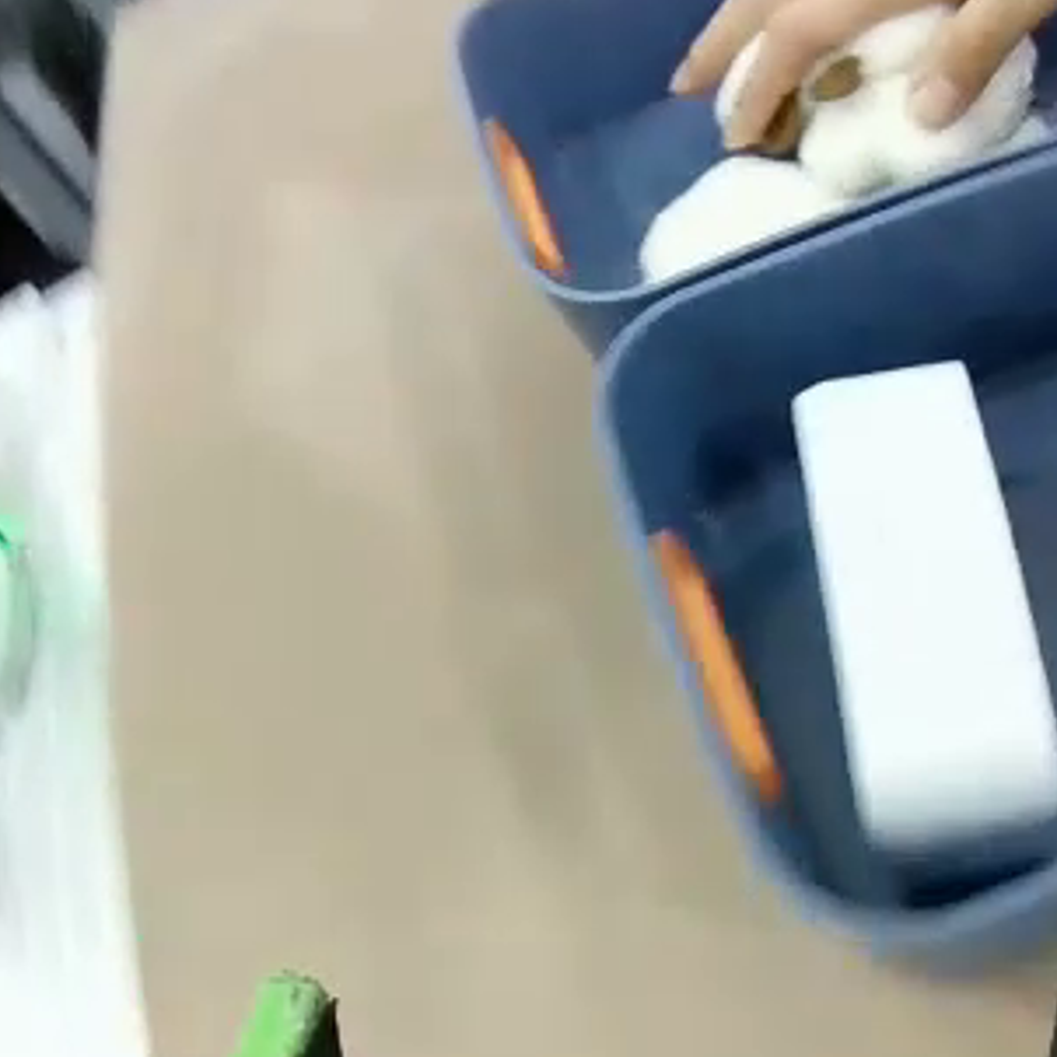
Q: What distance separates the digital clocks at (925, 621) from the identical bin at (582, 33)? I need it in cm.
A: 31.8 centimeters
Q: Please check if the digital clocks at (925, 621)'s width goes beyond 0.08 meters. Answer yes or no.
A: no
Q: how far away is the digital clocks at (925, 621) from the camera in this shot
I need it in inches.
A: 11.8 inches
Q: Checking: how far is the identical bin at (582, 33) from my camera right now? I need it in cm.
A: 47.1 centimeters
